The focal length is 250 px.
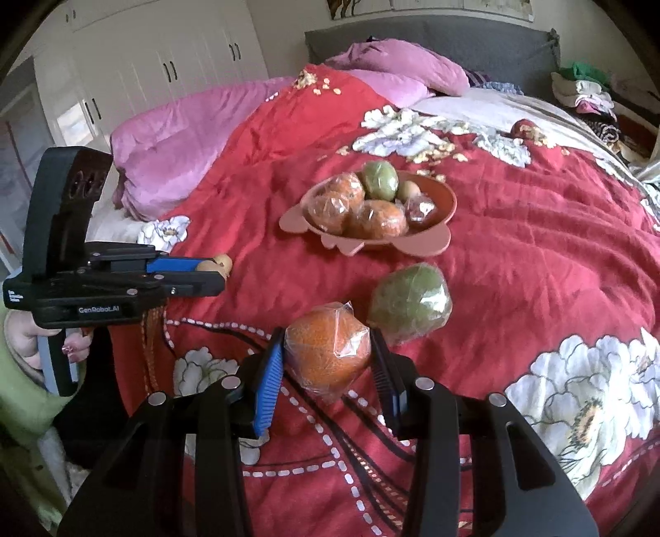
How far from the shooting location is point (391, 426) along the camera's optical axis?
7.0cm

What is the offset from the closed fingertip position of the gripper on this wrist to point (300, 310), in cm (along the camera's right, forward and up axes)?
(-2.1, 5.4, 0.9)

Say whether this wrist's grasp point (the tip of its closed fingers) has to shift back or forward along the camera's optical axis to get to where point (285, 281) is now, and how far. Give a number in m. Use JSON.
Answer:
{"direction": "forward", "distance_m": 0.073}

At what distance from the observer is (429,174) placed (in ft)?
0.892

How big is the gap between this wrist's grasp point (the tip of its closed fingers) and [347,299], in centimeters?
5.5

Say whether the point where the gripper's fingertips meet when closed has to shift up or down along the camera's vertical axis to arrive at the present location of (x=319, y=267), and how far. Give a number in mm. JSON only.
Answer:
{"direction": "up", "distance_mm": 40}

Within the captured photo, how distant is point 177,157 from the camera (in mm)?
380

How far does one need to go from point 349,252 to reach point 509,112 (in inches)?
34.64

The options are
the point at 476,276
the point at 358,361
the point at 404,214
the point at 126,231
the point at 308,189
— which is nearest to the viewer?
the point at 358,361

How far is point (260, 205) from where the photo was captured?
1.005ft

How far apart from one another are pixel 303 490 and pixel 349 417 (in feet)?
0.168

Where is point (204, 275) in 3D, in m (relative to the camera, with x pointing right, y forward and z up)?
(-0.085, 0.163, -0.002)

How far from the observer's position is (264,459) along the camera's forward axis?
0.113m

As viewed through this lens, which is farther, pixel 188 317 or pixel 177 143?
pixel 177 143

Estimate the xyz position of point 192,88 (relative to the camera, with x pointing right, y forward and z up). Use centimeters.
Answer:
(-124.6, 162.4, 169.8)

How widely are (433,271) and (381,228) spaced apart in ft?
0.224

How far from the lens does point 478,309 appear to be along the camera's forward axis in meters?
0.138

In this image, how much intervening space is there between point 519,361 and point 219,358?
19.8 centimetres

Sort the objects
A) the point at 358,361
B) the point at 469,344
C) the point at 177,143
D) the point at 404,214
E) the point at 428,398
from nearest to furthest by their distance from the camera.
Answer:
the point at 428,398 → the point at 358,361 → the point at 469,344 → the point at 404,214 → the point at 177,143

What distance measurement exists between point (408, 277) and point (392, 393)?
82mm

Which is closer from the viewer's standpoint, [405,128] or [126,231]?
[126,231]

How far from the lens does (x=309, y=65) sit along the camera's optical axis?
17.76 inches

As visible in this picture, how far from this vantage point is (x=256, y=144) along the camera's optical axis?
402mm

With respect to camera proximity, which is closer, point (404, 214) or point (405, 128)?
point (404, 214)

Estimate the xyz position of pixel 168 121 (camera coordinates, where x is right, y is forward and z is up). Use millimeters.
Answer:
(-349, 403, 332)

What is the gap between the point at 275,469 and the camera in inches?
4.28
